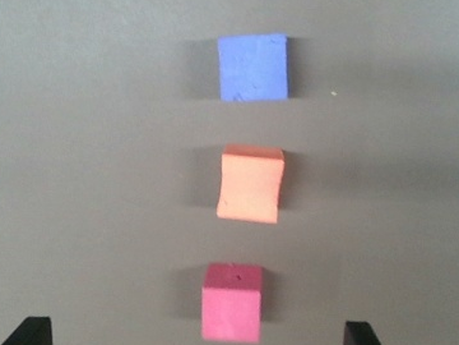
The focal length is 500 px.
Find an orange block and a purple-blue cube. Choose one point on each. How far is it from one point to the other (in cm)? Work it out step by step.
Orange block: pixel (250, 184), depth: about 47.6 cm
Purple-blue cube: pixel (253, 69), depth: about 44.9 cm
Offset in the image plane: about 10.5 cm
Depth offset = 47.6 - 44.9 = 2.7 cm
Distance = sqrt(offset in the image plane^2 + depth offset^2) = sqrt(10.5^2 + 2.7^2) = 10.8 cm
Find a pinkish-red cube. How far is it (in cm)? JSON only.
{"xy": [232, 302], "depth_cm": 50.8}
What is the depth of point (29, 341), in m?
0.134
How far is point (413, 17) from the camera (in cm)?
48.6
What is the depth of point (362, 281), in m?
0.554
